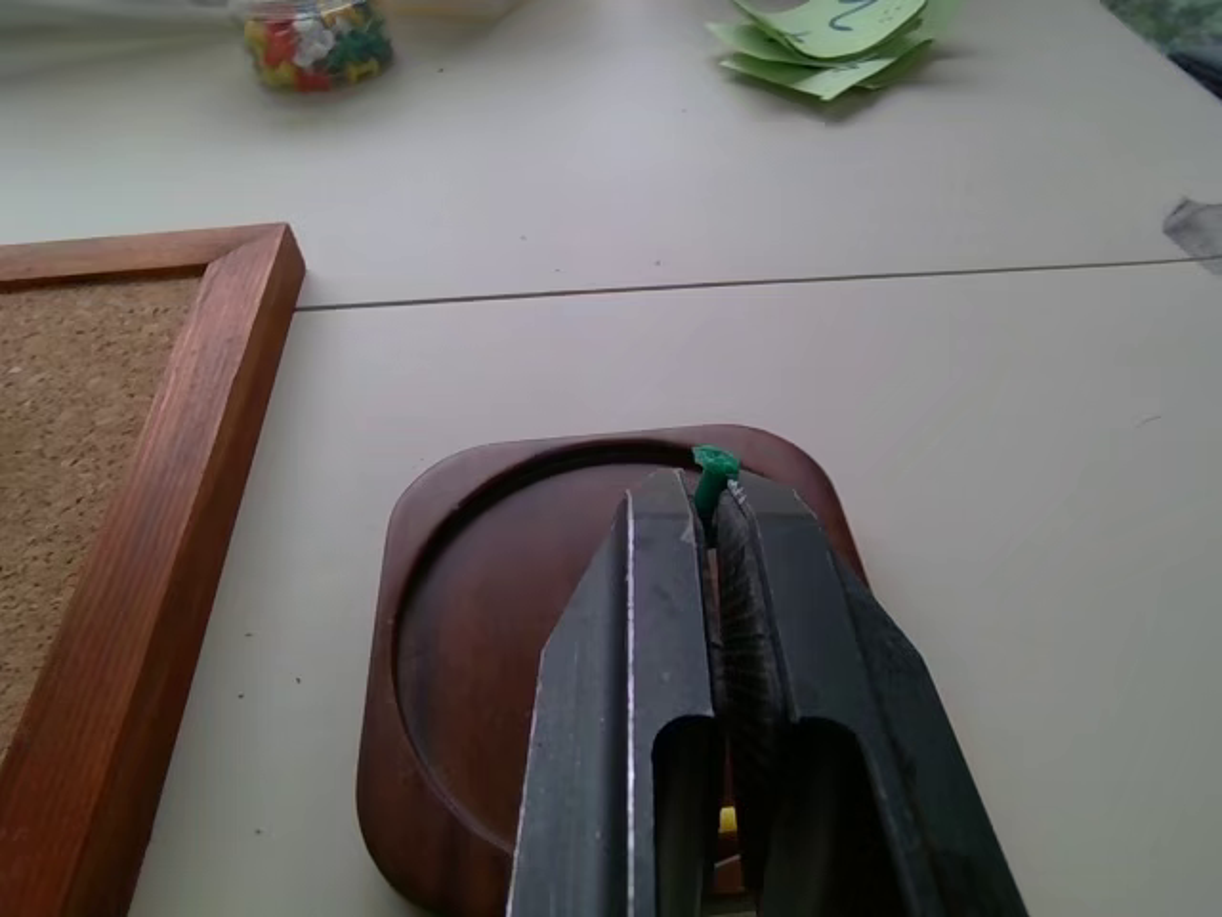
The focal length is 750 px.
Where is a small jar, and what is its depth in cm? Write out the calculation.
Position in the image: (316, 37)
Edge pixels: (247, 46), (392, 46)
Size in the image = 392 - 247 = 145 px
True size: about 5.9 cm
Distance = focal length * true size / size in the image = 750 * 5.9 / 145 = 30.5 cm
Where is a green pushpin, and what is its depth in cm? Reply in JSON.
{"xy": [713, 474], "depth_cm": 9.2}
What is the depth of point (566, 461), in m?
0.168
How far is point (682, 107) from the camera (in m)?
0.298
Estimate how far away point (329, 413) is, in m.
0.196
